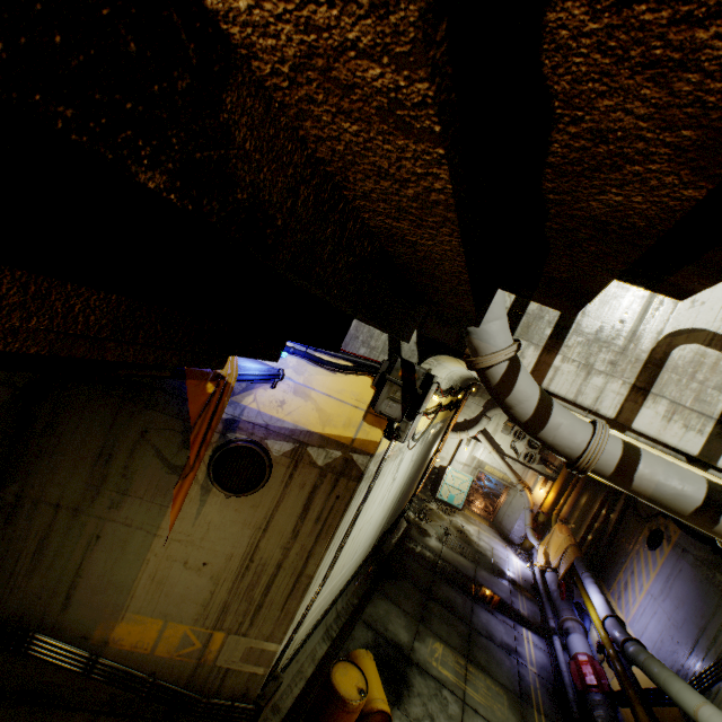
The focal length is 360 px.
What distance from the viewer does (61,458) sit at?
4.45 m

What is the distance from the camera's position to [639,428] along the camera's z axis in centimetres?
417

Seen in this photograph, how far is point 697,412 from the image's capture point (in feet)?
13.1

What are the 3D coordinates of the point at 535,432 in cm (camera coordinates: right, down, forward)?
(195, 80, 403)

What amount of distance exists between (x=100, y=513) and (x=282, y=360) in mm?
3053

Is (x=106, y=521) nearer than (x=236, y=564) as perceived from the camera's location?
Yes

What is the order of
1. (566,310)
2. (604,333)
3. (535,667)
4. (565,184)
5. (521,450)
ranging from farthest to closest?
(521,450) > (535,667) > (604,333) > (566,310) > (565,184)

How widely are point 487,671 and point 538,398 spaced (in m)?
10.2

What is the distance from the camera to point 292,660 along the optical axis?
7.23 m

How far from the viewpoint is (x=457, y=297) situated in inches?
57.8

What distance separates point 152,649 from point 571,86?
7.23 m

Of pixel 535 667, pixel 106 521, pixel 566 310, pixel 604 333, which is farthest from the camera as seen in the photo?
pixel 535 667

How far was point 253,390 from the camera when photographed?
4789 millimetres

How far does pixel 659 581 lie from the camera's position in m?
11.6

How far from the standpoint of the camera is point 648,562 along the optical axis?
12.6 metres

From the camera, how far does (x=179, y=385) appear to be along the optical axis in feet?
15.0

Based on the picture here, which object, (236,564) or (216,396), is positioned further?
(236,564)

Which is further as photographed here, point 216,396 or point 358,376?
point 358,376

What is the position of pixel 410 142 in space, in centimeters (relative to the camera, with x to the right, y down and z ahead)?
(8, -34, 56)

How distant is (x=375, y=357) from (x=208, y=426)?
7.58 ft

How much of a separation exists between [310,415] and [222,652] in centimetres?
385

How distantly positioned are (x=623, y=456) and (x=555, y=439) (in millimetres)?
634

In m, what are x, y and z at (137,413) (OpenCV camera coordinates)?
(-2.82, 0.66, 4.54)
